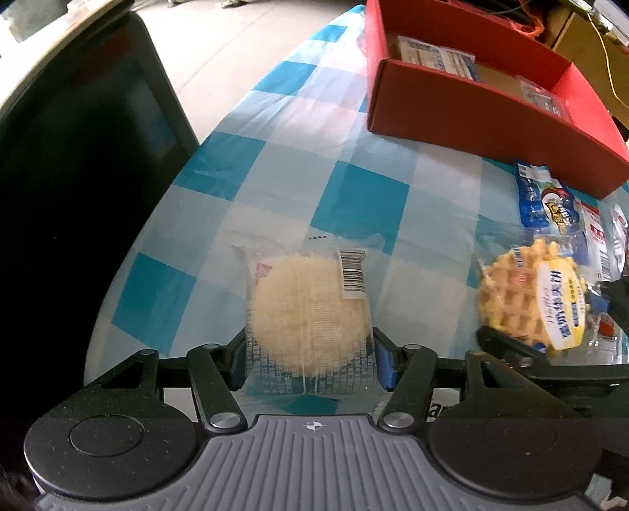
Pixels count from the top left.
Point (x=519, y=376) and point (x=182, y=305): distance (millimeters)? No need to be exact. 178mm.
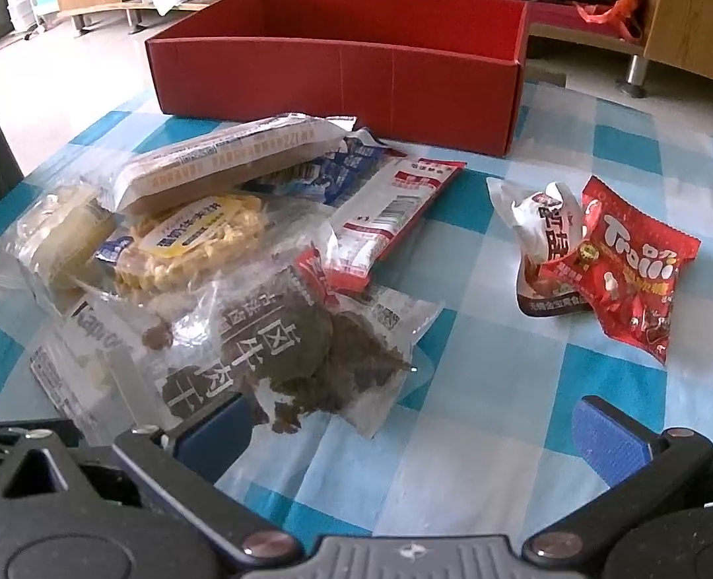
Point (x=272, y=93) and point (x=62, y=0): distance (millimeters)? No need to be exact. 1740mm.
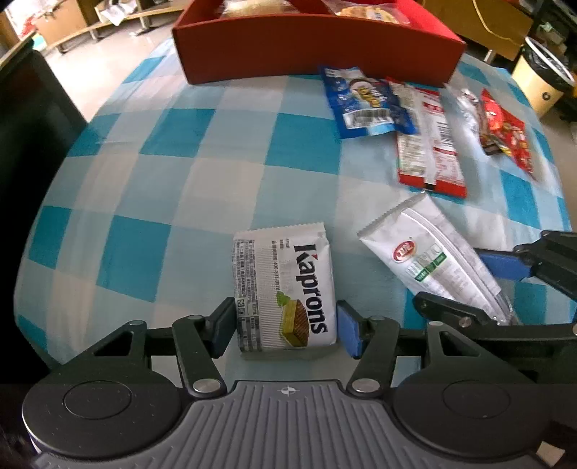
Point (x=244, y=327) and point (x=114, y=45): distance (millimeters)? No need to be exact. 1391mm.
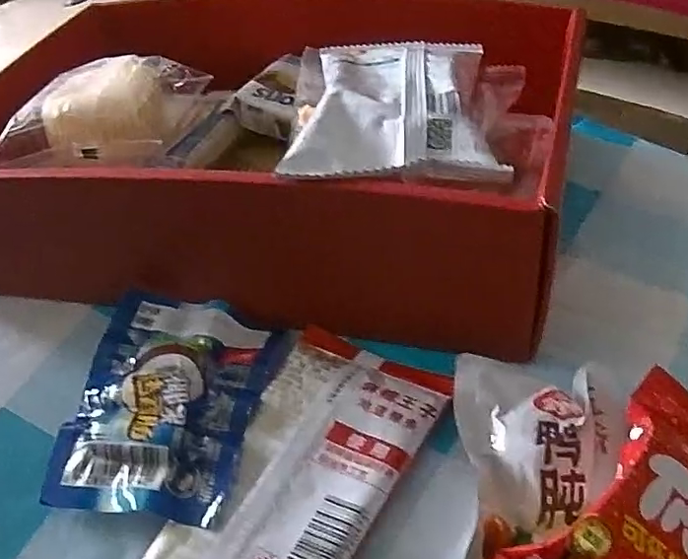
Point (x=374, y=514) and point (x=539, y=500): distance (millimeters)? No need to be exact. 49mm.
